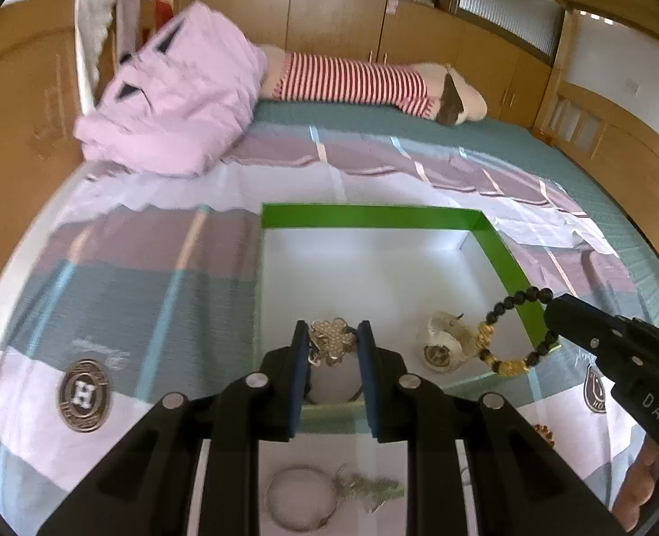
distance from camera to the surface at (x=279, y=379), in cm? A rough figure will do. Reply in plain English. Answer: The estimated depth of the surface at (x=279, y=379) from the camera is 8 centimetres.
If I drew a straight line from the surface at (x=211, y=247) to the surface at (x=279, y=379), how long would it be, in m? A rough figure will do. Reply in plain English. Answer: Measured point to point, the surface at (x=211, y=247) and the surface at (x=279, y=379) are 0.28 metres apart.
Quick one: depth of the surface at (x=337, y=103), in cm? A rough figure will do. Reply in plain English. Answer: Measured from the camera, the surface at (x=337, y=103) is 80 centimetres away.
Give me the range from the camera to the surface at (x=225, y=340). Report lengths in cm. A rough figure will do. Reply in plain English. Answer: The depth of the surface at (x=225, y=340) is 25 centimetres.
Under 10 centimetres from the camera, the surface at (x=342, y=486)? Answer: nope
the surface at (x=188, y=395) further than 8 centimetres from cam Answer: yep
